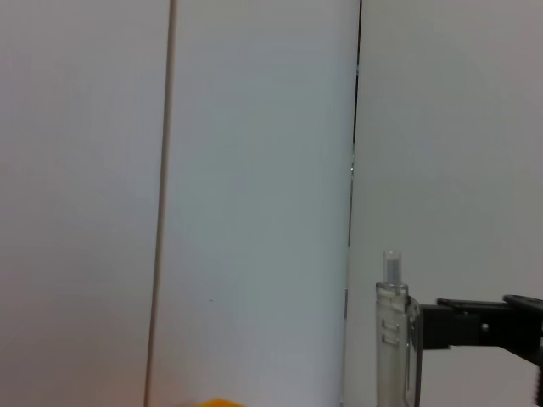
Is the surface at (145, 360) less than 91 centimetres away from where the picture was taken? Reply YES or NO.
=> YES.
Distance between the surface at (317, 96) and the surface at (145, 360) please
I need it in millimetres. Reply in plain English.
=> The direct distance between the surface at (317, 96) and the surface at (145, 360) works out to 410 millimetres.
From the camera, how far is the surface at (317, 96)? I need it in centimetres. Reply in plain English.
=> Measured from the camera, the surface at (317, 96) is 69.2 centimetres away.
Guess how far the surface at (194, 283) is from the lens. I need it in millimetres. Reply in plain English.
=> The distance between the lens and the surface at (194, 283) is 496 millimetres.
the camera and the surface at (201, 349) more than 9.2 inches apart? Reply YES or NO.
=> YES.
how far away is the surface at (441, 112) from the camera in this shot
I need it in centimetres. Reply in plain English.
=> The surface at (441, 112) sits 72.4 centimetres from the camera.
